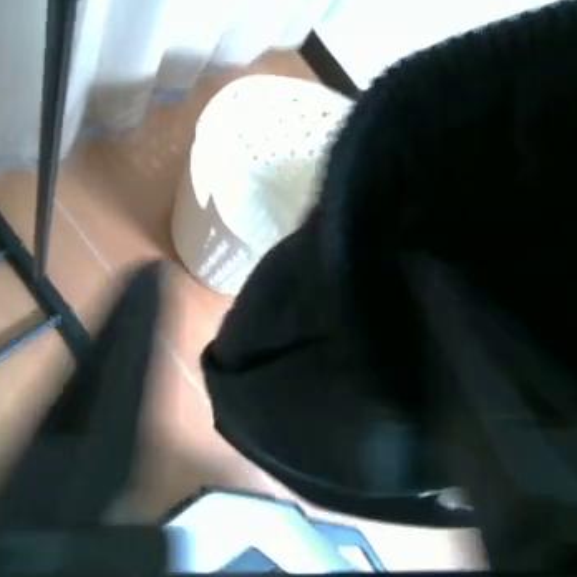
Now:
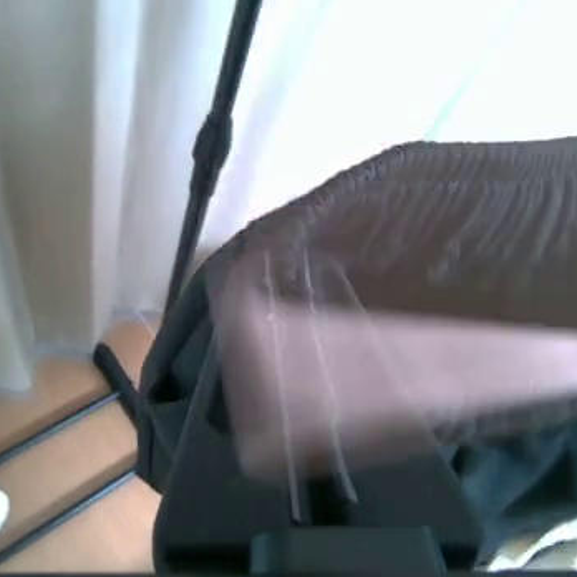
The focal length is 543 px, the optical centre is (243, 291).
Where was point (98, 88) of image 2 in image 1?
out of view
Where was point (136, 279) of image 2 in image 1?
[16, 120]
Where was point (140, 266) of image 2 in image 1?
[18, 103]
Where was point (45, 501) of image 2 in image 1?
out of view
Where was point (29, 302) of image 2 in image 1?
out of view
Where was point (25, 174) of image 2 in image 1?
out of view
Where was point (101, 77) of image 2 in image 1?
out of view
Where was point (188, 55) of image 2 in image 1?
out of view
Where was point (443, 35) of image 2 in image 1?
out of view
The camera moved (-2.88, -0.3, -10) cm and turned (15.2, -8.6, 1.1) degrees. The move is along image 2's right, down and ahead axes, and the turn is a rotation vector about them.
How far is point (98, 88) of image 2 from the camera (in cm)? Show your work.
Same point in image 1: out of view, so can't triangulate
Estimated depth ~ 70.2 cm
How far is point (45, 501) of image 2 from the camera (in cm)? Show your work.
Same point in image 1: out of view, so can't triangulate
Estimated depth ~ 108.5 cm
